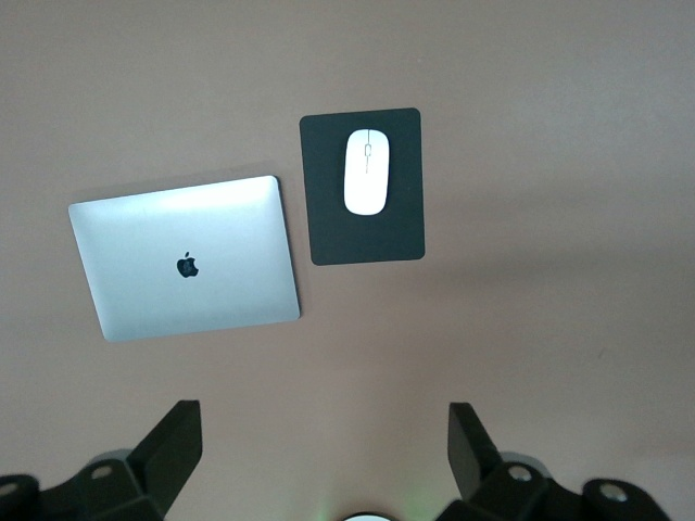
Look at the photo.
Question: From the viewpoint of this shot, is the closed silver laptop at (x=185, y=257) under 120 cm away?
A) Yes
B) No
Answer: A) Yes

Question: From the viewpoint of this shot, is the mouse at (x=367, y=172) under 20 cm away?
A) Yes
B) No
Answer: B) No

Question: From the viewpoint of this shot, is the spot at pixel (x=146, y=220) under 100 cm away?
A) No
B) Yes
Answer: B) Yes

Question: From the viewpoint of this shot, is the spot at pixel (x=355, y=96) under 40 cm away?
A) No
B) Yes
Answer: A) No

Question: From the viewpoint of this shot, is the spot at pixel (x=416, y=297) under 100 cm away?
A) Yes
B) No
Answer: A) Yes

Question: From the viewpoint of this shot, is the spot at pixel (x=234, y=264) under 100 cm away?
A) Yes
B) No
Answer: A) Yes

